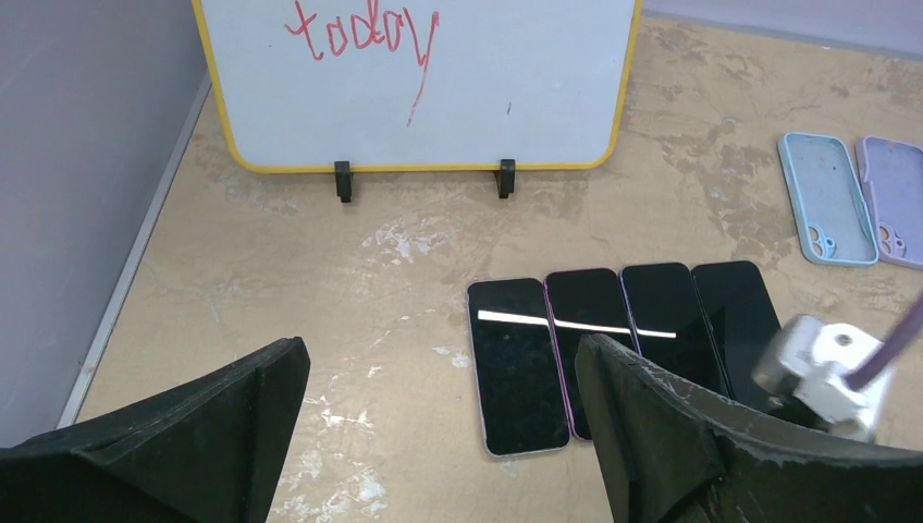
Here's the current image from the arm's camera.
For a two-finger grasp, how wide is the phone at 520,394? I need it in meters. 0.068 m
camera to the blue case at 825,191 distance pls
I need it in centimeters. 48.9 cm
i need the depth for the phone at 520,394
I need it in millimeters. 383 mm
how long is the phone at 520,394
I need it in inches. 5.6 in
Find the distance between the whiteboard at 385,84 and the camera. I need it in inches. 15.3 in
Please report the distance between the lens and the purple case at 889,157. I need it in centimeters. 51.4 cm
